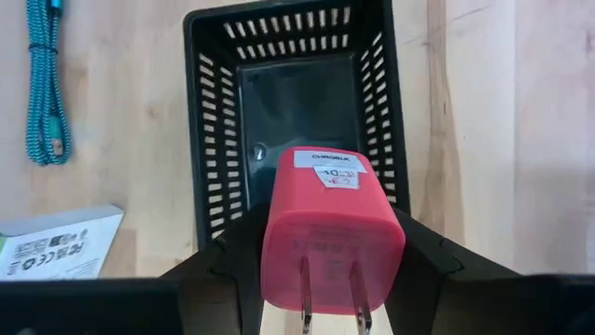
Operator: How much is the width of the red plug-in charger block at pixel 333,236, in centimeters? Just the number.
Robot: 3.3
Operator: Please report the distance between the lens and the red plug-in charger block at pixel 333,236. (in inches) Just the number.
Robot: 2.8
